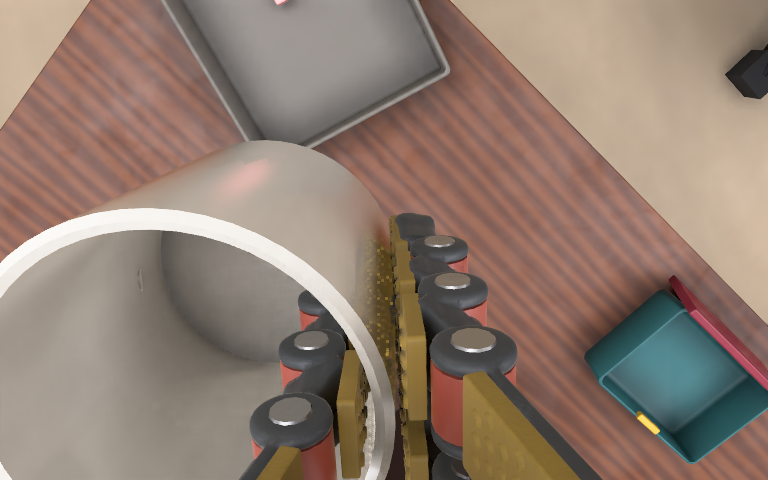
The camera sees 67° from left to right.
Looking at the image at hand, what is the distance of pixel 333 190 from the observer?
16.0cm

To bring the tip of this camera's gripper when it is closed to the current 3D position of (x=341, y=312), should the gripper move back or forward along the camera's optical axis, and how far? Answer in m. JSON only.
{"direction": "back", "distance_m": 0.059}

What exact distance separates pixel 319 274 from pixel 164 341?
0.360 feet

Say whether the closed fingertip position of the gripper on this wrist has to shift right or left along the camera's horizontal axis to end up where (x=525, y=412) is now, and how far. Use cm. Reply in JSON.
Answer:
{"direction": "right", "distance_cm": 2.0}

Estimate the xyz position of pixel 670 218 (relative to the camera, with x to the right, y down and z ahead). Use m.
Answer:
(0.666, -0.050, 1.357)

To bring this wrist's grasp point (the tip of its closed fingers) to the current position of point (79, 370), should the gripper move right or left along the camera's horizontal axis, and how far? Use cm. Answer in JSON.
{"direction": "left", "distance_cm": 8.1}

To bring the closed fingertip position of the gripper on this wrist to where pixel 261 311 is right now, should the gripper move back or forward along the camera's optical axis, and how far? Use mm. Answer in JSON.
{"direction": "forward", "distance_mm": 42}

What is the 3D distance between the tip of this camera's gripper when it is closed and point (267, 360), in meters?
0.070

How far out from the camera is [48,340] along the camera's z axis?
0.142 meters

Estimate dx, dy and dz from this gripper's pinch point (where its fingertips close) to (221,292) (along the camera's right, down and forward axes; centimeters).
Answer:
(-5.8, 0.0, 4.0)

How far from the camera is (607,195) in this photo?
1.835 feet

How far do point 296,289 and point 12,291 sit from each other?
101mm

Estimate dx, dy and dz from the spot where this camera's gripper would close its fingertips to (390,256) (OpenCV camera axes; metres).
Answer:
(0.002, -0.014, 0.011)

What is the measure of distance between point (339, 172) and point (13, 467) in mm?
112

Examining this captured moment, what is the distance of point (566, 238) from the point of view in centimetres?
57.4

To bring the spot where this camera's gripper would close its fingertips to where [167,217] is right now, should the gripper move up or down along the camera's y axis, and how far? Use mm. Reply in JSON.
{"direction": "up", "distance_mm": 23}

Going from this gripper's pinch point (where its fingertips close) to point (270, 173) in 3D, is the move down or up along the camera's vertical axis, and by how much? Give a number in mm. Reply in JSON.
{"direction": "up", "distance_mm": 36}

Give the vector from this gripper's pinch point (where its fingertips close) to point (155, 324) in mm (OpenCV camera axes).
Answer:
(-76, 9, 26)

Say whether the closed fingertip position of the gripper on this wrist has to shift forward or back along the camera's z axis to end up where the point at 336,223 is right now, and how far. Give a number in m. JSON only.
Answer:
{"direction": "back", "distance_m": 0.029}

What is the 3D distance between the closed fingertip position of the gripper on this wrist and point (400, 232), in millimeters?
23
